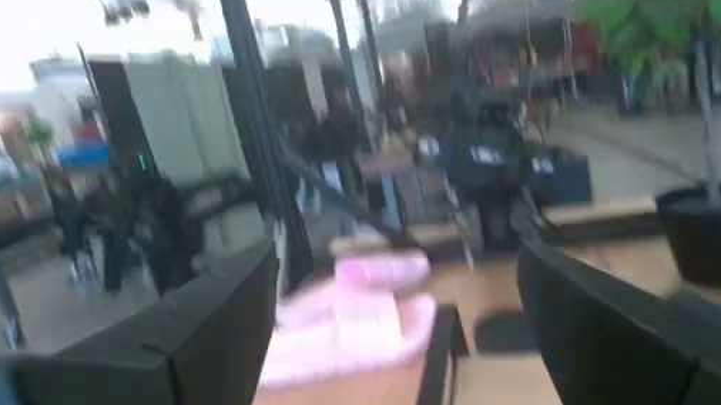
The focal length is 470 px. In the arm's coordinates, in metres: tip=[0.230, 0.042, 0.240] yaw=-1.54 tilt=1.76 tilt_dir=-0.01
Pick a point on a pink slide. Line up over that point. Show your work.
Pink slide: pixel (374, 335)
Spot straight below the gripper: below the image
Error right in the image ≈ -0.040 m
Error up in the image ≈ 0.386 m
Image right, in the arm's axes = (cos(yaw), sin(yaw)) = (cos(-1.54), sin(-1.54)) = (0.031, -1.000)
Image up, in the arm's axes = (-sin(yaw), cos(yaw)) = (1.000, 0.031)
Move = error right · image right + error up · image up = -0.040 · (0.031, -1.000) + 0.386 · (1.000, 0.031) = (0.385, 0.052) m
New position = tip + move = (0.230, 0.042) + (0.385, 0.052) = (0.615, 0.094) m
Distance to move = √(0.385² + 0.052²) = 0.388 m
Lined up to begin with (within 0.02 m)? 0.388 ≥ 0.02, so no
